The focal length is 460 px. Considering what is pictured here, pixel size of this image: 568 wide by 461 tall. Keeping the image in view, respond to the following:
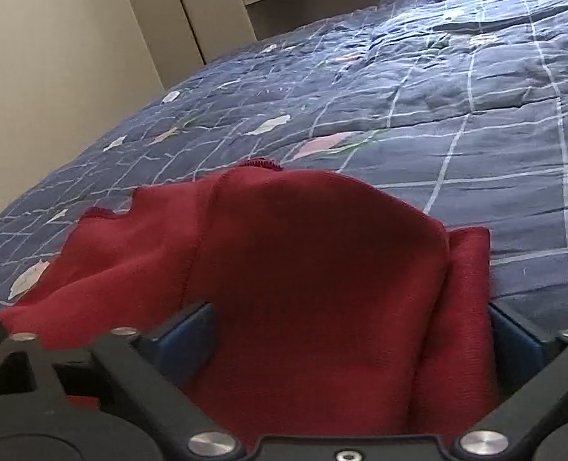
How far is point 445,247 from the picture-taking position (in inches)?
5.92

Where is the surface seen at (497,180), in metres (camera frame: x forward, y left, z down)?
(0.225, -0.111, -0.026)

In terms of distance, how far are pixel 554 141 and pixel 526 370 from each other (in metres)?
0.18

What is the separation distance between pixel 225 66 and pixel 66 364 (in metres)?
1.09

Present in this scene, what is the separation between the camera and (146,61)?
2023mm

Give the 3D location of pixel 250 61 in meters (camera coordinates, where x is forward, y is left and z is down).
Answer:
(1.014, 0.083, -0.384)

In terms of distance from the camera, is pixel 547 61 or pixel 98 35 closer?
pixel 547 61

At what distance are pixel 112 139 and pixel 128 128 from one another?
0.151 feet

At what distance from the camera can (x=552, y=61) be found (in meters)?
0.34

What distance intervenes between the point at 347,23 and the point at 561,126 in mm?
874

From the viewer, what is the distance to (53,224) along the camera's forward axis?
1.648 feet

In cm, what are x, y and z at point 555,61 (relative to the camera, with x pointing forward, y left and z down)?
(33.7, -23.4, -14.8)

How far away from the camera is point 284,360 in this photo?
0.13 meters

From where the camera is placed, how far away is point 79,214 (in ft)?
1.62

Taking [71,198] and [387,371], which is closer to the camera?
[387,371]

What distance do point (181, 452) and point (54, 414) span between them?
0.072 ft

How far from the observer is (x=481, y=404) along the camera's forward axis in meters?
0.11

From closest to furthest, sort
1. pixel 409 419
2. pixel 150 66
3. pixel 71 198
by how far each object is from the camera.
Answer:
pixel 409 419
pixel 71 198
pixel 150 66

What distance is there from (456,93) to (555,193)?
0.18 meters

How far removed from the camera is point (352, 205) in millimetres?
155

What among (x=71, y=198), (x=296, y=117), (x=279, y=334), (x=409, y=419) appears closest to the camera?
(x=409, y=419)

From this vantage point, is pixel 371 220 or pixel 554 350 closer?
pixel 554 350

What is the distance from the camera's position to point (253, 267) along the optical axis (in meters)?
0.15
